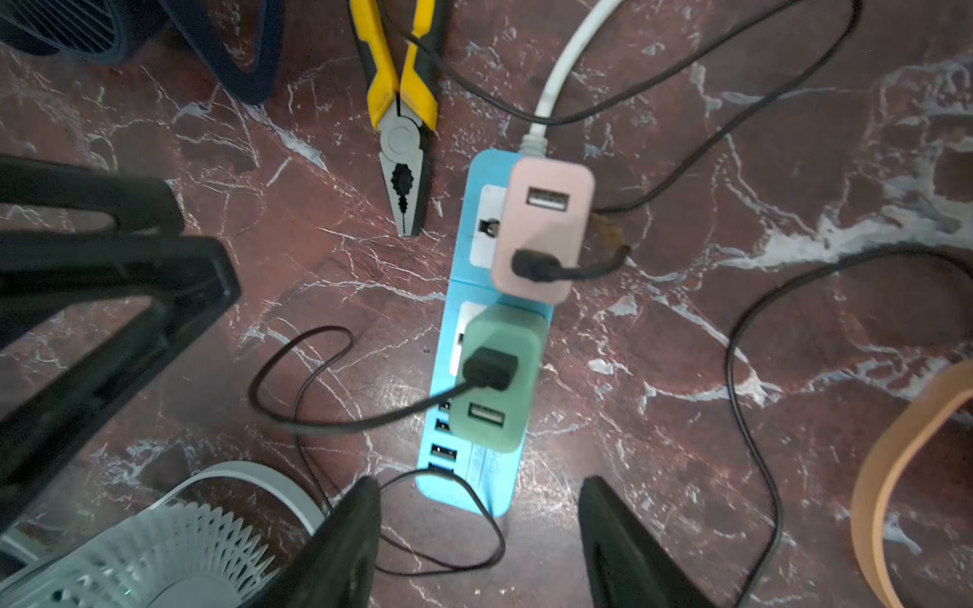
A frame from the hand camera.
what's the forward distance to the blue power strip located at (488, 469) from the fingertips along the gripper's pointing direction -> 50 mm along the approach axis.
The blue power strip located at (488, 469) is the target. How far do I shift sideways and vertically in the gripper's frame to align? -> The gripper should go 3 mm to the right and 53 mm down.
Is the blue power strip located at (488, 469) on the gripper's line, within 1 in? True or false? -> False.
